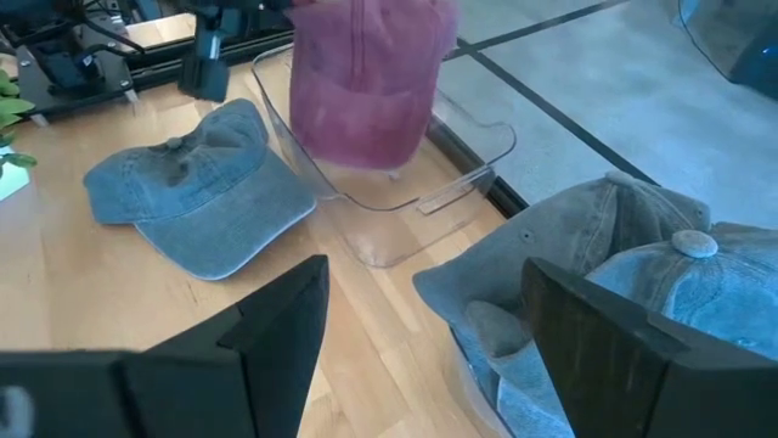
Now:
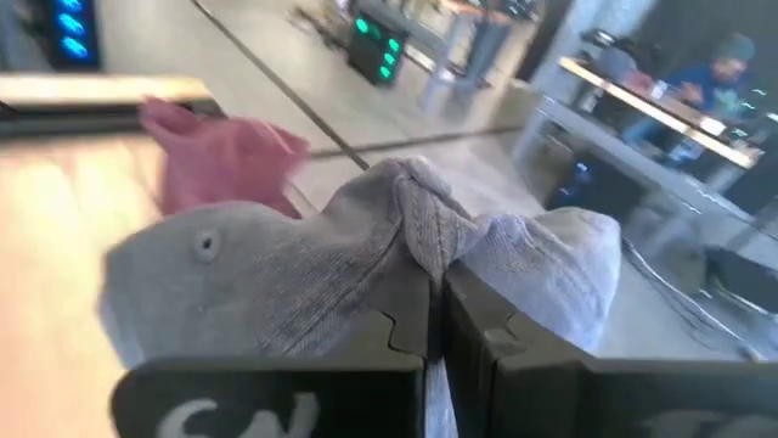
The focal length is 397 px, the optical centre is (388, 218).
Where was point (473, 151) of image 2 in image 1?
[622, 20]
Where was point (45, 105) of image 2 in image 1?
[174, 45]
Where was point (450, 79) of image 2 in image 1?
out of view
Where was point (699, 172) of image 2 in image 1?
out of view
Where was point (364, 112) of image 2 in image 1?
[481, 0]
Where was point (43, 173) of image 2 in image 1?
[184, 115]
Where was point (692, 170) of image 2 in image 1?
out of view
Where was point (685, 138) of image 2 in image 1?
out of view
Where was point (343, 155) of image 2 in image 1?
[463, 55]
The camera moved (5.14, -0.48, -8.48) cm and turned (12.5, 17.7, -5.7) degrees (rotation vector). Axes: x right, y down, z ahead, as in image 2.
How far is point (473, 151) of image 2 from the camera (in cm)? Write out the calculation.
Match in image 1: (622, 20)
Lens distortion: small
Without the rotation = (622, 20) rotated by (-12.5, -17.7, 5.7) degrees = (479, 149)
Parallax in x = 479 − 473 = 6 px, too small to triangulate
Depth ≈ 322.3 cm
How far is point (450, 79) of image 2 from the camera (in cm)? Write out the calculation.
Match in image 1: out of view, so can't triangulate
Depth ≈ 374.5 cm
